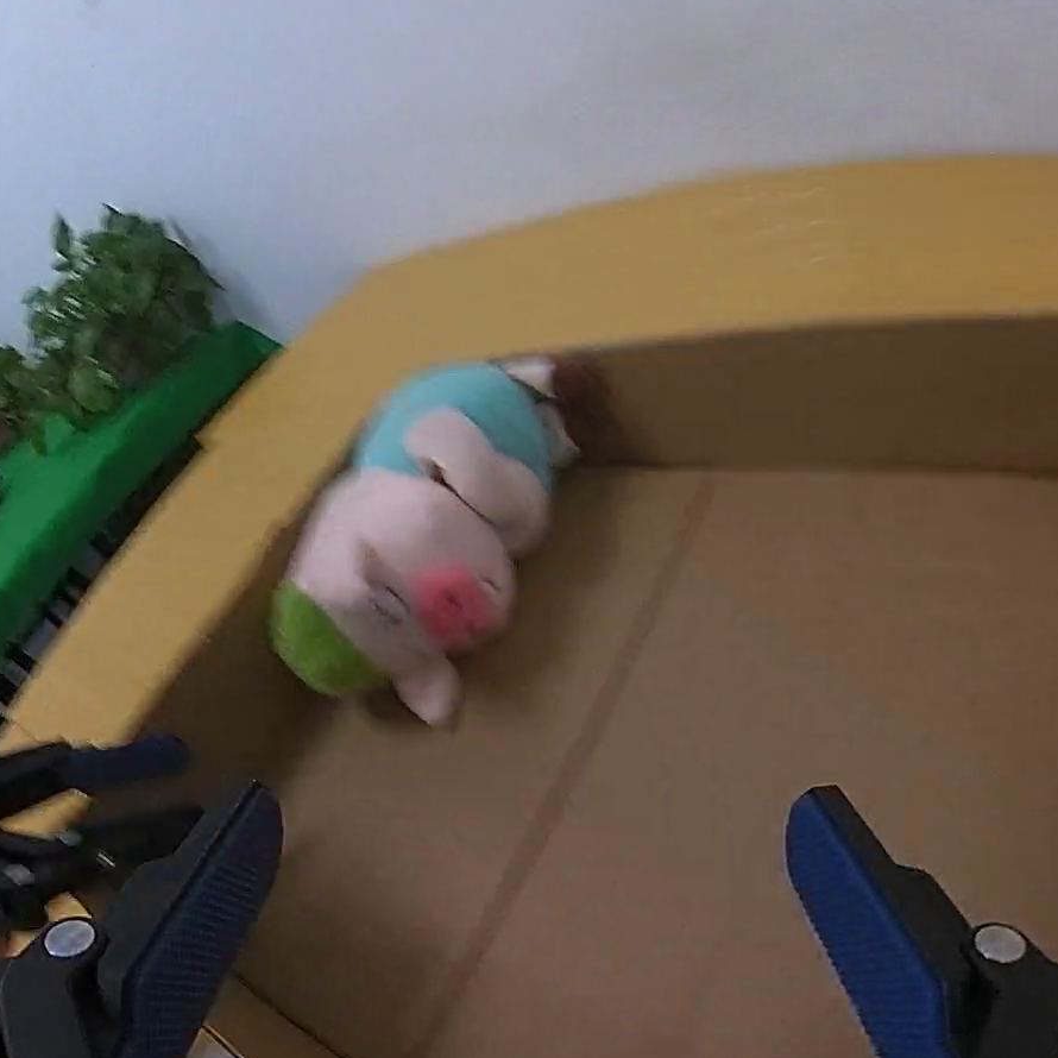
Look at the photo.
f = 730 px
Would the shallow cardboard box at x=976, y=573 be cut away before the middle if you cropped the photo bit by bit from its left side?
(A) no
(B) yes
A
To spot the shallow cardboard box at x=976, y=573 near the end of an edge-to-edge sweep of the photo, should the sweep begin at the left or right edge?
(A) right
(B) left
B
